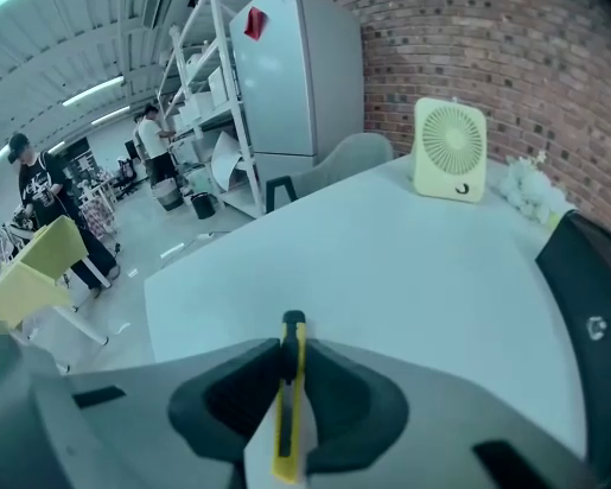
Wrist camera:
From the camera's point of view, is the surface at (207, 134) or the surface at (403, 96) farther away?
Answer:
the surface at (207, 134)
Camera distance of the surface at (237, 318)? (Unit: millimeters)
Answer:
about 130 millimeters
How far away does the surface at (290, 150) sit from the point where this was shot? (Unit: millimeters)
Answer:
about 871 millimeters
Depth estimate for the surface at (216, 165), please. (Unit: millimeters)
Answer:
about 1418 millimeters
Quick one: depth of the surface at (161, 137)? (Unit: millimeters)
Answer:
about 2278 millimeters
how far away is the surface at (425, 167) from the camera in this shot
(Unit: millimeters)
Answer:
about 252 millimeters
Estimate the distance that separates the surface at (161, 137) and the surface at (237, 318). (Unit: millimeters)
Answer:
about 3714 millimeters
How far is the surface at (425, 167) from the surface at (290, 150)? (Unit: millimeters)
Answer:
about 767 millimeters
